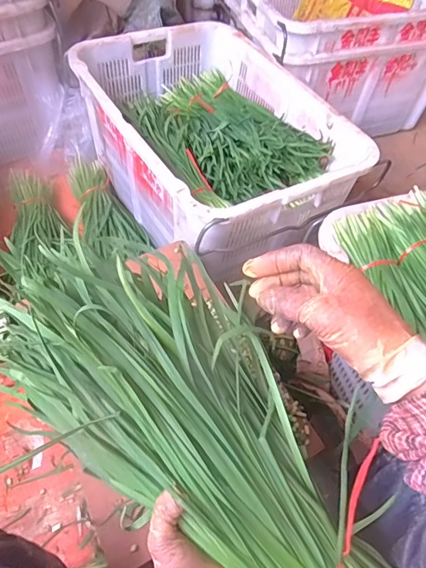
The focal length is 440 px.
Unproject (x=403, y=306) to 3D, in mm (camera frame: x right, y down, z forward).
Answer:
(308, 37, 710)

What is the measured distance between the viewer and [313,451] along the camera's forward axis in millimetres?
646

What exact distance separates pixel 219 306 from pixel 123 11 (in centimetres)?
128.5

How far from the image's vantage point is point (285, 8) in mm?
1506

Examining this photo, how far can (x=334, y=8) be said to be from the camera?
155.9cm

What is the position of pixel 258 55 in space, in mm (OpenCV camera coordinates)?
(122, -608, 1168)

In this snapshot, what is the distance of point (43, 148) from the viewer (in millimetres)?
1313

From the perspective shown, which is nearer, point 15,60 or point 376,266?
point 376,266

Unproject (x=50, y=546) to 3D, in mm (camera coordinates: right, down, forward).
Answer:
(-296, 479, 798)

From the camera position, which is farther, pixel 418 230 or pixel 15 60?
pixel 15 60

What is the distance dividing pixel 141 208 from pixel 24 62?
1.708 feet

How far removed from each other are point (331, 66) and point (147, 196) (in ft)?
2.232

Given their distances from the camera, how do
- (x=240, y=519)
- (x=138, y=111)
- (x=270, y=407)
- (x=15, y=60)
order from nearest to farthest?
(x=240, y=519), (x=270, y=407), (x=138, y=111), (x=15, y=60)

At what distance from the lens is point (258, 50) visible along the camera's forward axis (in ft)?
3.810

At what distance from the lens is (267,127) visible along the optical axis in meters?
1.077

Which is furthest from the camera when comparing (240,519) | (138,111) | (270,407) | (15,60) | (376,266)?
(15,60)

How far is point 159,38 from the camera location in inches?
46.97

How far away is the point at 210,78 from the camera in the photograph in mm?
1319

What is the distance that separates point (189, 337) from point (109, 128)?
820 millimetres

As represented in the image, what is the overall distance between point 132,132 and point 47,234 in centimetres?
39.6

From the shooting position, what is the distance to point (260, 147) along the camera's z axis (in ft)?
3.321

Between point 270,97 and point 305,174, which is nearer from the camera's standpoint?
point 305,174

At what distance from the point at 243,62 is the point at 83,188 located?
0.573 metres
